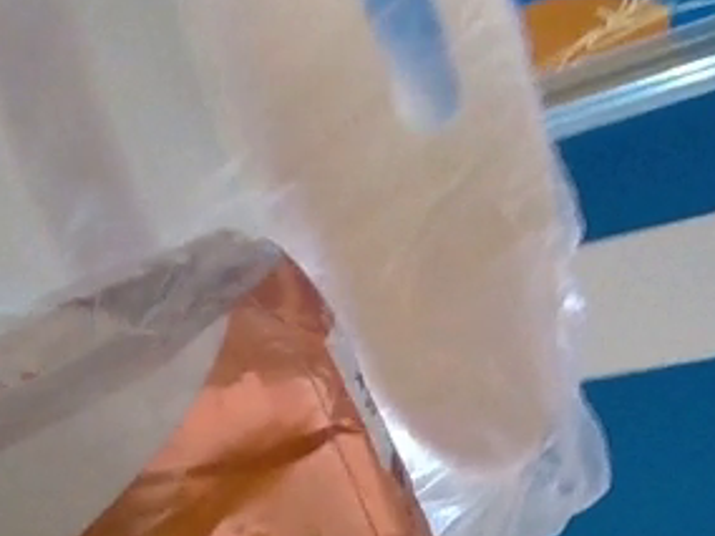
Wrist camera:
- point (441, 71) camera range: 42 cm
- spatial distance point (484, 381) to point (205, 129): 18 cm
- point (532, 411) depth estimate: 32 cm
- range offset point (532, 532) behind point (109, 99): 12 cm
